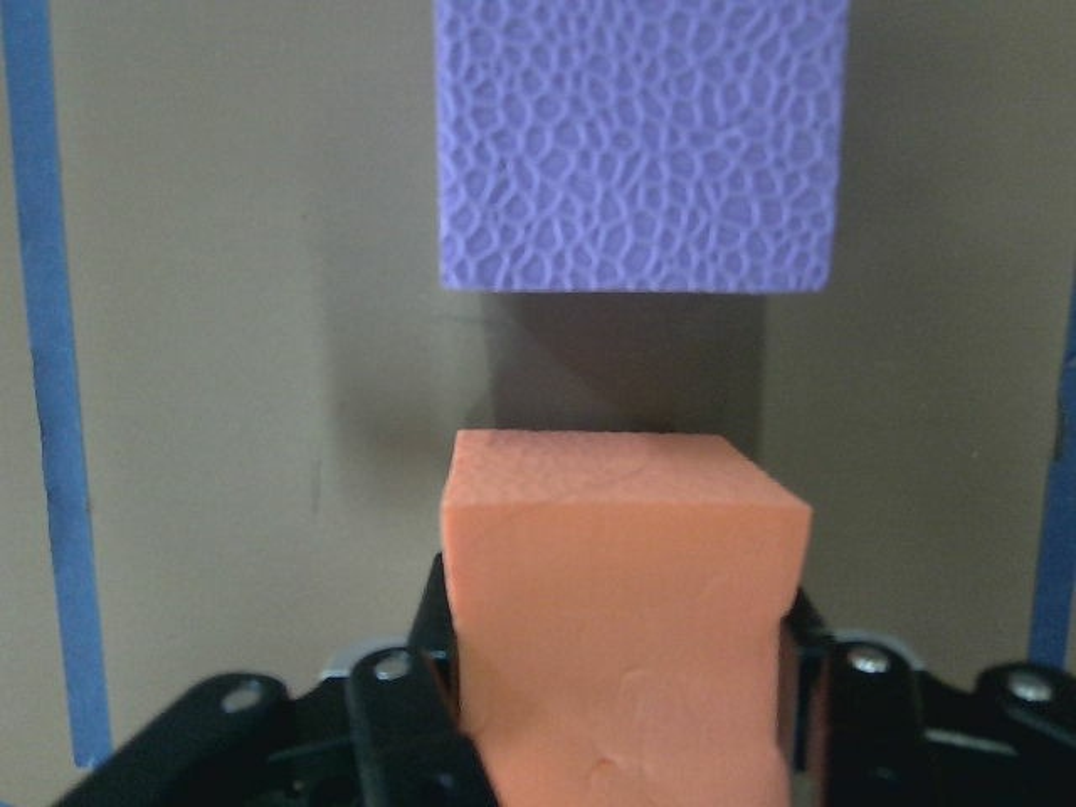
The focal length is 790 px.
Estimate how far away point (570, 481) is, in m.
0.14
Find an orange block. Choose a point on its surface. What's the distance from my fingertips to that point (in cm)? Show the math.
Where the fingertips would meet: pixel (608, 591), depth ~ 15.9 cm
Orange block: pixel (622, 567), depth ~ 12.6 cm
Forward = object depth - fingertip depth = 12.6 - 15.9 = -3.3 cm
Right of the fingertips ~ 0.0 cm
Down from the fingertips ~ -1.2 cm
Straight-line distance = sqrt(forward**2 + right**2 + down**2) = sqrt((-3.3)**2 + 0.0**2 + (-1.2)**2) = 3.5 cm
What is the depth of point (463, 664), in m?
0.13
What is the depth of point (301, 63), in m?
0.17
